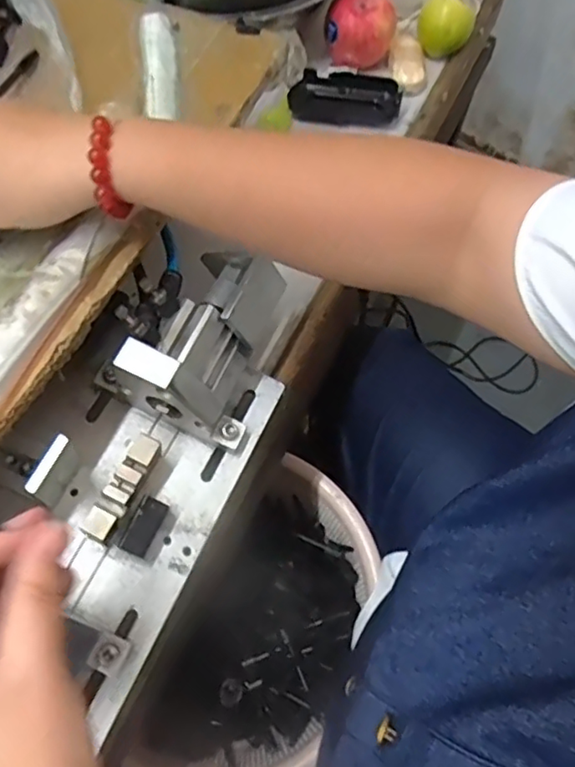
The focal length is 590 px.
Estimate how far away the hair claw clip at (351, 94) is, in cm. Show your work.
Edge pixels: (287, 95), (400, 102)
True size ~ 11.6 cm
Apparent size = sqrt((400 - 287)**2 + (102 - 95)**2) = 113 px
Depth = focal length * true size / apparent size = 590 * 11.6 / 113 = 60.6 cm
